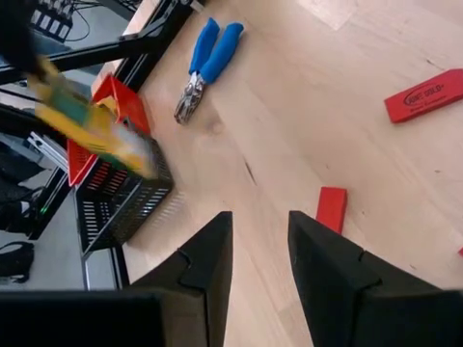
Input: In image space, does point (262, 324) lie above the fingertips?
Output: No
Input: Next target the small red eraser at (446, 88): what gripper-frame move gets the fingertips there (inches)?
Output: Right 5.1 inches, up 1.4 inches, forward 4.5 inches
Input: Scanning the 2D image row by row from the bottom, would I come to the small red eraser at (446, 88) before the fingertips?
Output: No
